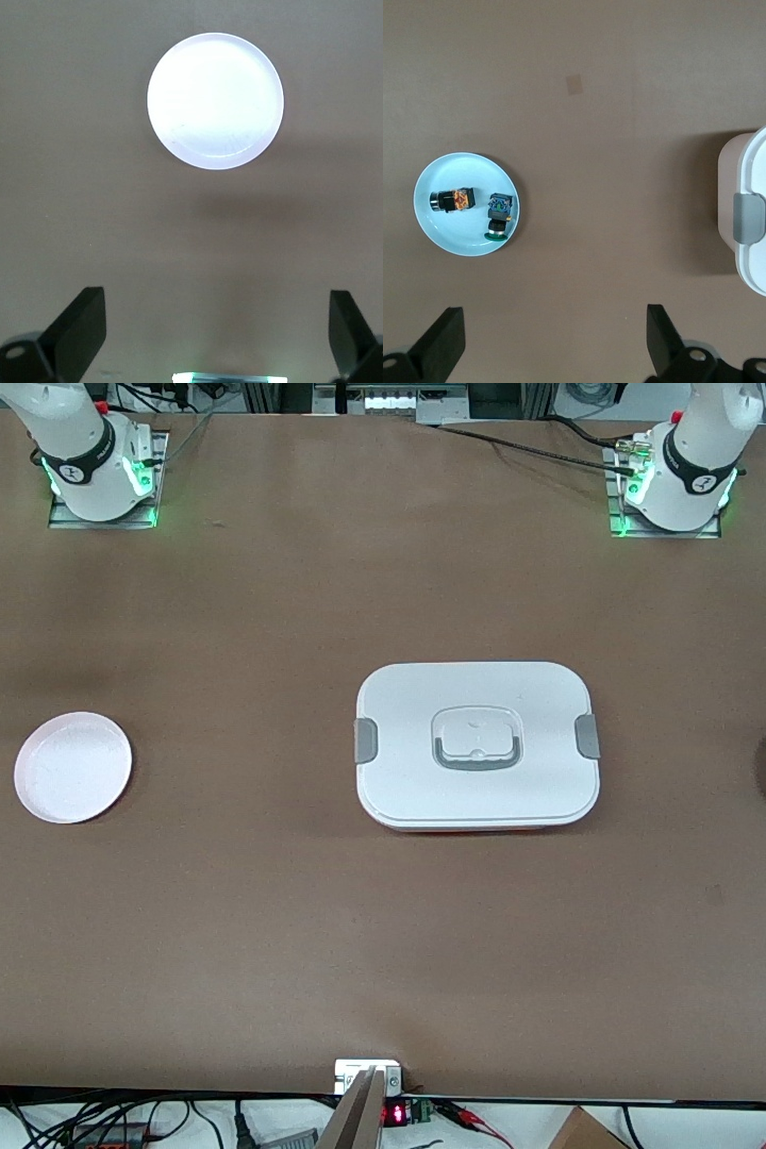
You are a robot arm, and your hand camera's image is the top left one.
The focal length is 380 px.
- What's the actual width across the empty pale pink plate at (215, 101)?
a. 0.111 meters b. 0.186 meters
- b.
- From the camera, how far is the empty pale pink plate at (215, 101)?
a. 0.531 meters b. 0.266 meters
- a.
